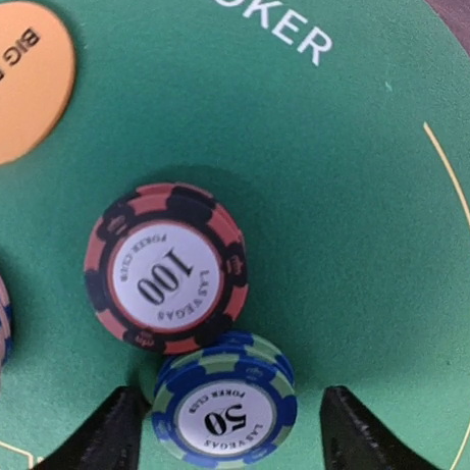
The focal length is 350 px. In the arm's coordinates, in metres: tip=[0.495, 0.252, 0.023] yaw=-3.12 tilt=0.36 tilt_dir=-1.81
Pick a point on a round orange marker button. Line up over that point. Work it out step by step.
Round orange marker button: at (3, 80)
Where the gripper would land: (230, 408)
Offset right in the picture: about -0.062 m
Offset up in the picture: about 0.096 m
Picture right, in the arm's axes = (cos(yaw), sin(yaw)) = (cos(-3.12), sin(-3.12)) = (-1.000, -0.022)
Picture up, in the arm's axes = (-sin(yaw), cos(yaw)) = (0.022, -1.000)
Move = offset right * picture right + offset up * picture up = -0.062 * (-1.000, -0.022) + 0.096 * (0.022, -1.000) = (0.064, -0.095) m
Goal = tip + move = (0.495, 0.252) + (0.064, -0.095) = (0.559, 0.157) m
Distance to move = sqrt(0.064^2 + (-0.095)^2) = 0.115 m
Lined up before the move (within 0.02 m)? 0.115 >= 0.02, so no
